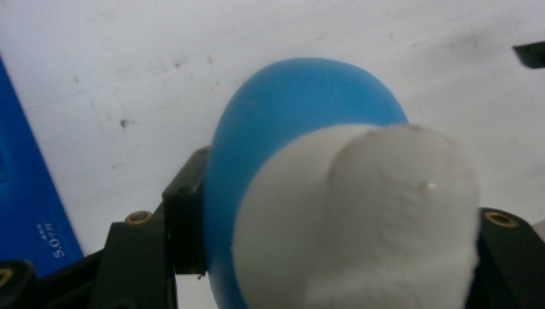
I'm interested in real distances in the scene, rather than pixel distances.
- point 127,148 → point 460,18 length: 37 cm
- point 476,83 depth: 30 cm
- point 460,18 camera distance: 30 cm
- viewer distance to point 375,58: 29 cm
- distance from camera to point 8,111: 24 cm
